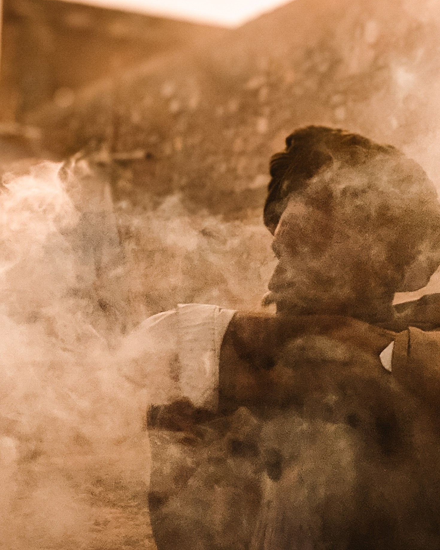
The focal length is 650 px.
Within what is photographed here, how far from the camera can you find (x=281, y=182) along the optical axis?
7.19 ft

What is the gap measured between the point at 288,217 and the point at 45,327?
1672 millimetres

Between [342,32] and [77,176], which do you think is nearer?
[342,32]

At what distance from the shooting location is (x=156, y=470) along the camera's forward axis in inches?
77.7

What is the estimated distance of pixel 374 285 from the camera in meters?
1.98

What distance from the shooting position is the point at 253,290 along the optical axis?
4.98m

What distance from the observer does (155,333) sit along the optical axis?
2004 mm

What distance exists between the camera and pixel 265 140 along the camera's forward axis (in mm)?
6806

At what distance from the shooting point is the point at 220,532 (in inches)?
76.4

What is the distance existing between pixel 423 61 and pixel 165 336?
13.6ft

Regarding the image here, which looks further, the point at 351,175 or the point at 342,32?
the point at 342,32

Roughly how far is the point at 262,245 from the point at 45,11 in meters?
14.3

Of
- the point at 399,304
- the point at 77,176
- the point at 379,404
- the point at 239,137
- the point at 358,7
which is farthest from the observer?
the point at 77,176

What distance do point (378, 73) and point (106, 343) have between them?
12.3 ft

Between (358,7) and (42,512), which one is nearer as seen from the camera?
(42,512)

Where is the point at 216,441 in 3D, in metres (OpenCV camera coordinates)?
(-0.01, 0.51, 1.98)

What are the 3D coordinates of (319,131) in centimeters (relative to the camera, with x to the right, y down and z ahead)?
(33, -47, 214)

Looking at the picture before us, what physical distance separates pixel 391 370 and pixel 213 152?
5.96 m

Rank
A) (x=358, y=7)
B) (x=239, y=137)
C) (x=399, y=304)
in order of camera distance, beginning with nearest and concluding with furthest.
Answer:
(x=399, y=304)
(x=358, y=7)
(x=239, y=137)

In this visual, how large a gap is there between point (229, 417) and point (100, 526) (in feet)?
7.01

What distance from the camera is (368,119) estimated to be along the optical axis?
5.64 m

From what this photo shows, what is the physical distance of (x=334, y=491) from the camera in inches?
70.3

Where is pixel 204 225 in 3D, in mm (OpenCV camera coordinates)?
(-151, -543, 7339)
